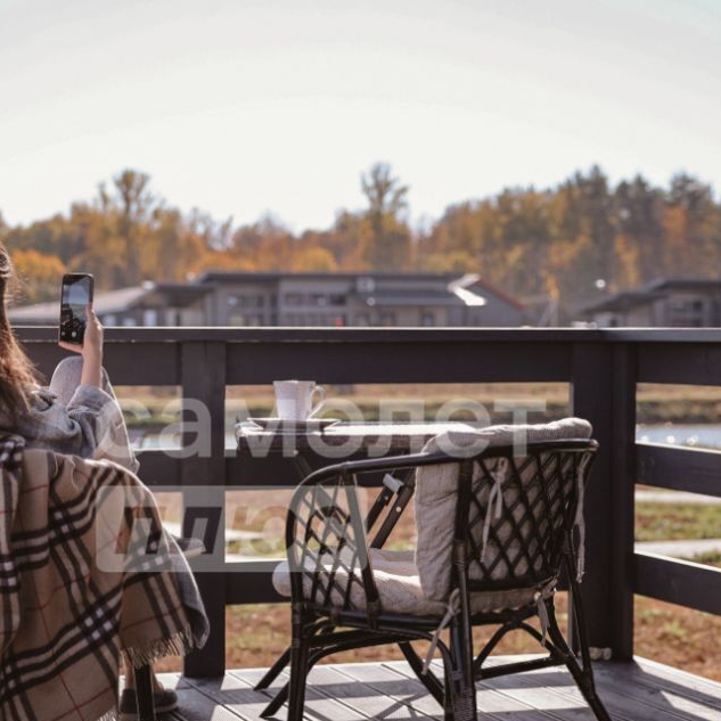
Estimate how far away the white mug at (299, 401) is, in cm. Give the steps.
Edge pixels: (275, 401), (325, 401)
Real span ≈ 12.4 cm
Apparent span = 325 − 275 = 50 px
Focal length ≈ 1240 px
Depth = focal length × real span ÷ apparent span = 1240 × 12.4 ÷ 50 = 307.5 cm
